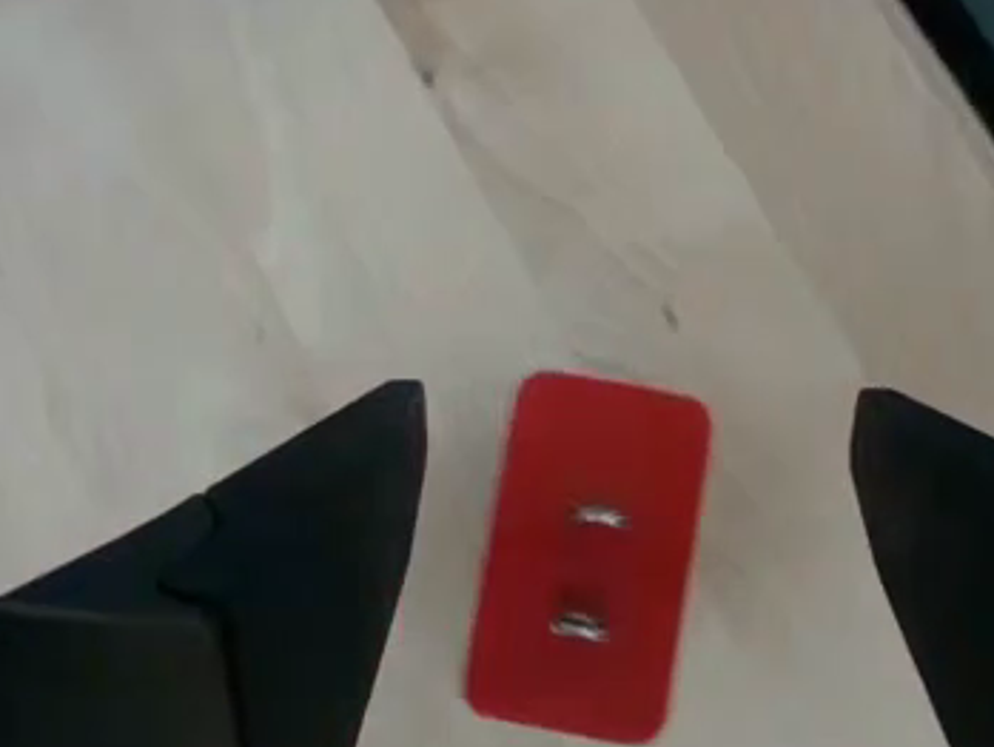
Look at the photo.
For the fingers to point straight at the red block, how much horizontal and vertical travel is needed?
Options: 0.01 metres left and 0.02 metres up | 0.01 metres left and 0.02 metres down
0.01 metres left and 0.02 metres down
